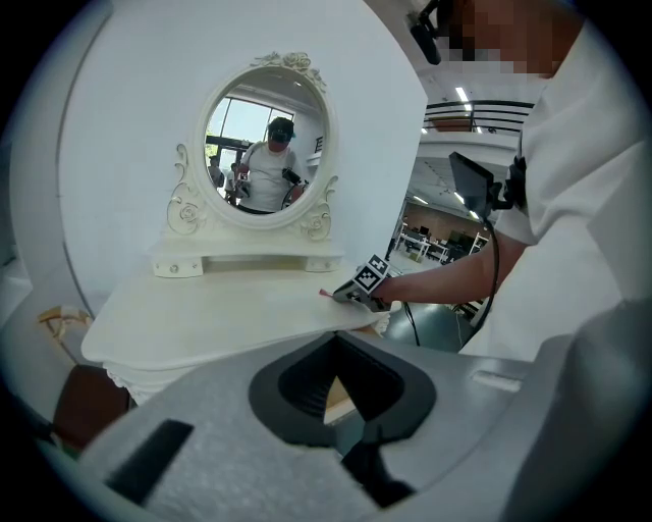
What's the range from the camera to the spot at (388, 133) (cm)?
approx. 68.4 centimeters
depth from camera for the spot at (387, 246)
Report lengths in cm.
approx. 110.8 centimeters
the depth at the spot at (206, 343) (cm)?
approx. 26.0 centimeters
Along the viewing direction, how far away is the spot at (266, 219) (cm)?
approx. 58.4 centimeters
depth from camera for the spot at (446, 236)
Report lengths in cm.
approx. 427.9 centimeters
In this picture, how far from the camera is the spot at (254, 303) (cm)?
approx. 41.7 centimeters
